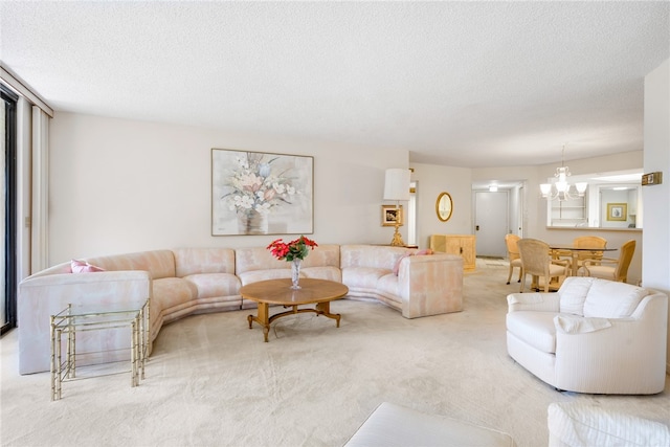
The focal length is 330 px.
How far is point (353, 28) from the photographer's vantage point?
2.12m

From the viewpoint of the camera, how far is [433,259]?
3.90 metres

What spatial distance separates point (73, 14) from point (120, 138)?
244cm

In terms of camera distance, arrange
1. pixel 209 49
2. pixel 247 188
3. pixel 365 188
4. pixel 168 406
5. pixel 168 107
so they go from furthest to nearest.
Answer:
pixel 365 188, pixel 247 188, pixel 168 107, pixel 209 49, pixel 168 406

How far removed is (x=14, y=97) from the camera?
3.26 meters

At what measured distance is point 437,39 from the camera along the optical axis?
222cm

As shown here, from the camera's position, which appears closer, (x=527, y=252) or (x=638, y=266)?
(x=527, y=252)

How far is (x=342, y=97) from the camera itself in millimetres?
3377

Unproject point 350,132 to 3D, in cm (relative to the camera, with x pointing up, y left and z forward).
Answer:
(133, -22, 478)

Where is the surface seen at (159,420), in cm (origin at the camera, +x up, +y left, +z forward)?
(-112, 100, 186)

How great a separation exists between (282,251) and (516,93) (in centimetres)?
280

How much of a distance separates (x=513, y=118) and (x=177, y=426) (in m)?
4.45

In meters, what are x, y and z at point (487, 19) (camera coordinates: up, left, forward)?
(1.25, -0.93, 2.00)

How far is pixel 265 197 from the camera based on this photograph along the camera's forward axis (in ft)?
16.1

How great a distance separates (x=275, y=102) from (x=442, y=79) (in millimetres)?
1714

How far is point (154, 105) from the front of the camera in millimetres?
3631

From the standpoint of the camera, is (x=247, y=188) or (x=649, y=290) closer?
(x=649, y=290)

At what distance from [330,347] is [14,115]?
3.95 metres

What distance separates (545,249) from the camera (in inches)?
183

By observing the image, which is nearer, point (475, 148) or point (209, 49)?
point (209, 49)

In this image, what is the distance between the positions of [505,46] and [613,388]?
2423 mm

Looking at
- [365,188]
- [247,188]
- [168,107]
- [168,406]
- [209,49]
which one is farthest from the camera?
[365,188]

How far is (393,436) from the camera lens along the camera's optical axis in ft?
3.72
